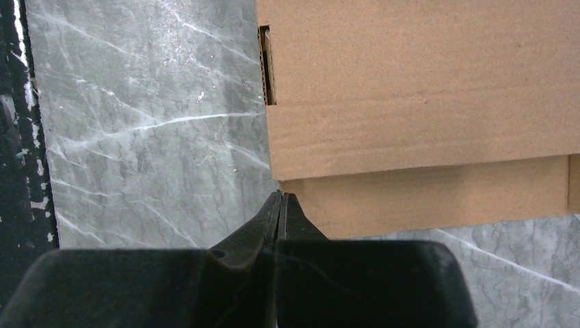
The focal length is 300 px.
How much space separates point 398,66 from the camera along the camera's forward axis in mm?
118

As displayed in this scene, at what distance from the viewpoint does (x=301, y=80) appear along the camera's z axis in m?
0.12

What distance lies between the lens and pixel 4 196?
0.17m

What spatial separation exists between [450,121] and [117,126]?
0.17 meters

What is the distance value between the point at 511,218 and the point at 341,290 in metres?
0.21

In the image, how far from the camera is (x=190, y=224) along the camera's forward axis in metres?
0.18

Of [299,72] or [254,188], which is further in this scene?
[254,188]

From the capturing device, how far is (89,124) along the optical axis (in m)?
0.17

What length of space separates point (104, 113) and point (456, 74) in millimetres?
179

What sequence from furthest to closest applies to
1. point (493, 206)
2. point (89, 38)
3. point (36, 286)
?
point (493, 206), point (89, 38), point (36, 286)

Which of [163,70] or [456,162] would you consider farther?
[163,70]

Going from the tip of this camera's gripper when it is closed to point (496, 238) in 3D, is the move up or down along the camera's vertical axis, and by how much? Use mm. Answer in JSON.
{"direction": "down", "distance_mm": 31}

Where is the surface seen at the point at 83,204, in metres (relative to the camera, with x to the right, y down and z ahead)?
(-0.126, 0.025, 0.175)

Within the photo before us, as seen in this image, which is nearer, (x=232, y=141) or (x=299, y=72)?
(x=299, y=72)

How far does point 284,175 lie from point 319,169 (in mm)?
14

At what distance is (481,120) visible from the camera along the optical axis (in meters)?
0.12

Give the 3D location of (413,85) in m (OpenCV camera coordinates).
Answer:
(0.048, -0.031, 0.119)

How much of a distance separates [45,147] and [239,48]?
0.12 meters

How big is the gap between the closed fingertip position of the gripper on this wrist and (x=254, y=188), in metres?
0.03

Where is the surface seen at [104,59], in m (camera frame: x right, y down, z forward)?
(-0.104, -0.056, 0.160)

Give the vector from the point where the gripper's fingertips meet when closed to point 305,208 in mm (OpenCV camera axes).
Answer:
(12, 8, 28)

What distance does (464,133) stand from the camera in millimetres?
122

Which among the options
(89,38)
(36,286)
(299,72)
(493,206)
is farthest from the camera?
(493,206)

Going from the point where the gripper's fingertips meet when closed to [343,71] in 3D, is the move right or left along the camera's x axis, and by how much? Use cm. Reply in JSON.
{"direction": "right", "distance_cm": 2.5}

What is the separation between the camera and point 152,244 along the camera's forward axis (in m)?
0.18

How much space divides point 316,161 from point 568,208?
18.2 centimetres

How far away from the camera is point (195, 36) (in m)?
0.16
